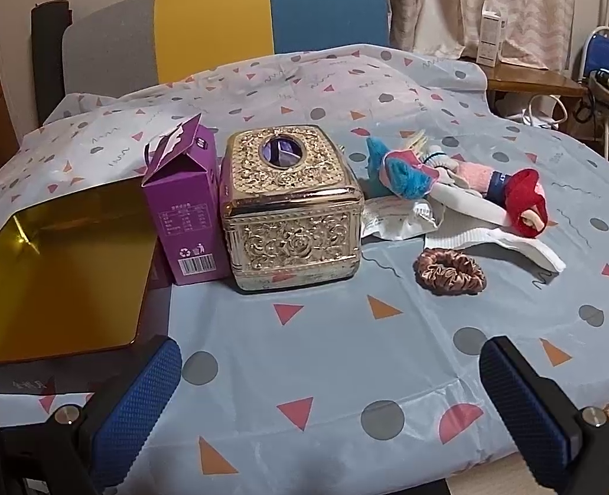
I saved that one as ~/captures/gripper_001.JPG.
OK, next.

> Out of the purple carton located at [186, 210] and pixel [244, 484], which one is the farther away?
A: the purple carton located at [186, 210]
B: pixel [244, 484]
A: the purple carton located at [186, 210]
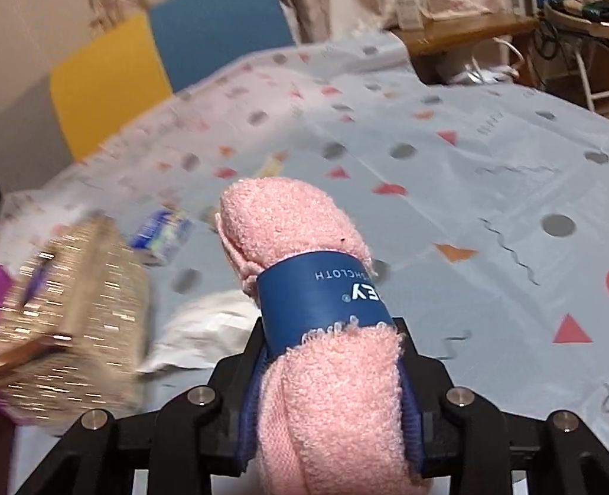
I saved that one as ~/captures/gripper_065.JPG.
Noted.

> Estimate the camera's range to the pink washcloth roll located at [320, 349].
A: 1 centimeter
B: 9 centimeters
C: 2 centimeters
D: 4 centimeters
B: 9 centimeters
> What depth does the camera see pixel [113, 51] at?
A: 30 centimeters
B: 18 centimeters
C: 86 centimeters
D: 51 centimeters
C: 86 centimeters
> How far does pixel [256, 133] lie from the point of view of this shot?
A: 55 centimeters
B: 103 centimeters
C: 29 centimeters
A: 55 centimeters
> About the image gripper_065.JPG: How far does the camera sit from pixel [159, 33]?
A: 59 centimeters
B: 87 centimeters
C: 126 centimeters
B: 87 centimeters
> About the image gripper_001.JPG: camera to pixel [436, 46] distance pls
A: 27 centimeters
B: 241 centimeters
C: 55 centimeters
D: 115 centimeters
D: 115 centimeters
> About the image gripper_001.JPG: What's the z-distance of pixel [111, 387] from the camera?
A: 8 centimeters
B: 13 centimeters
A: 8 centimeters
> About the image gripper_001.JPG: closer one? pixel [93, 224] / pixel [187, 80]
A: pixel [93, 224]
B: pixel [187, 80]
A: pixel [93, 224]
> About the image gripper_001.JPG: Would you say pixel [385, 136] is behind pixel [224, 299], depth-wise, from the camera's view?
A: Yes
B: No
A: Yes
